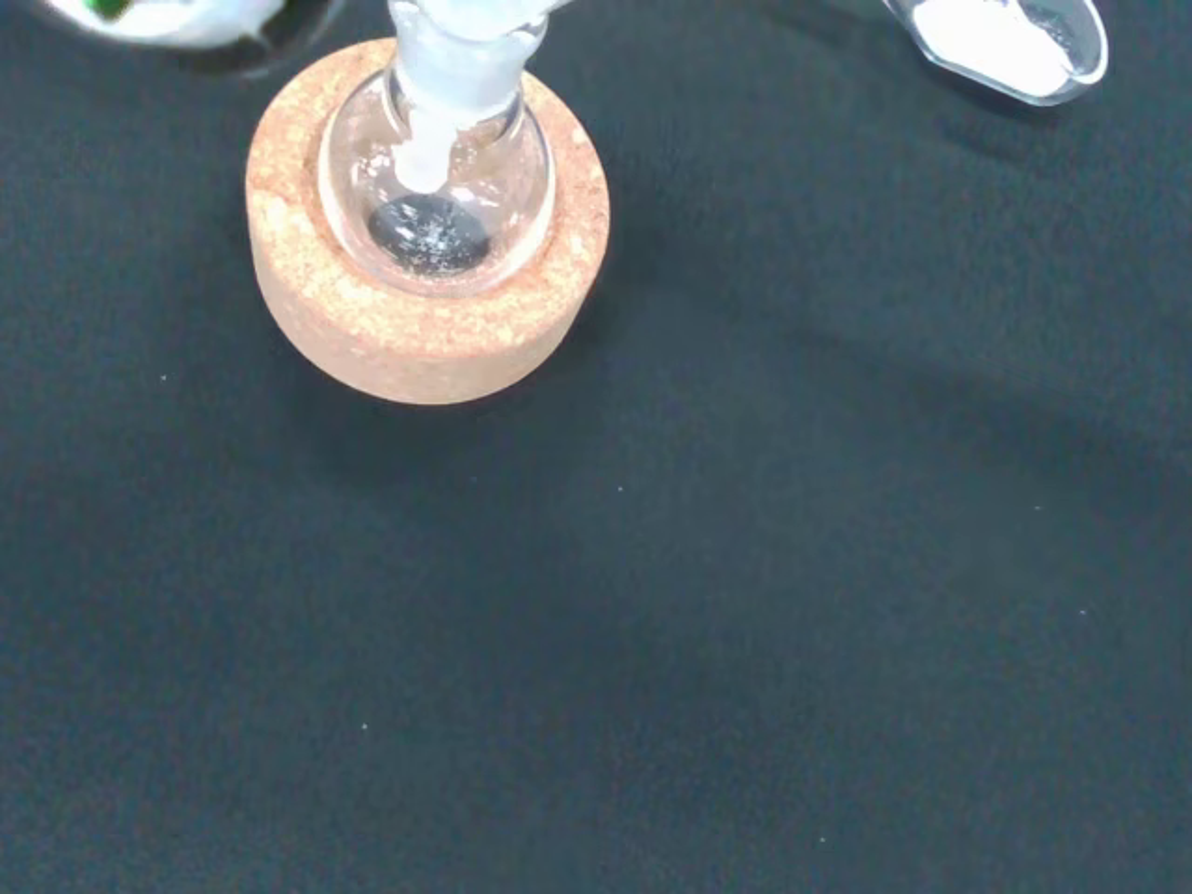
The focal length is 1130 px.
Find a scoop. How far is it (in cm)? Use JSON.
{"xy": [997, 41], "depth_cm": 32.7}
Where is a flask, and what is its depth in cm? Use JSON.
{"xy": [433, 187], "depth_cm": 22.9}
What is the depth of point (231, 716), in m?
0.233
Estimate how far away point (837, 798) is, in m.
0.259
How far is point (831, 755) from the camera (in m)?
0.261
